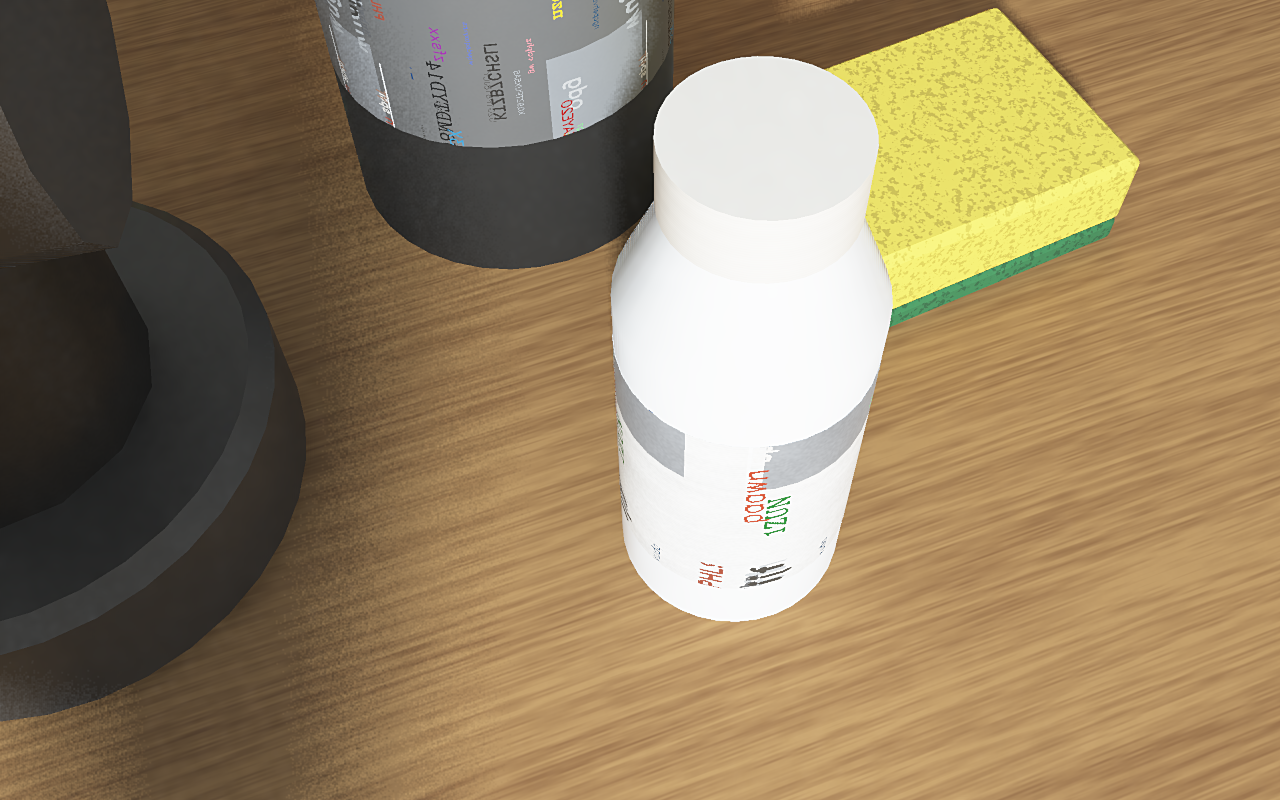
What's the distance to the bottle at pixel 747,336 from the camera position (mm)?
Estimated at 188 mm.
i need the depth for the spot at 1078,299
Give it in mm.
Looks like 301 mm.
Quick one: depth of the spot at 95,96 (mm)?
196 mm from the camera.
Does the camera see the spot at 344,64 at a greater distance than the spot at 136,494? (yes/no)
Yes
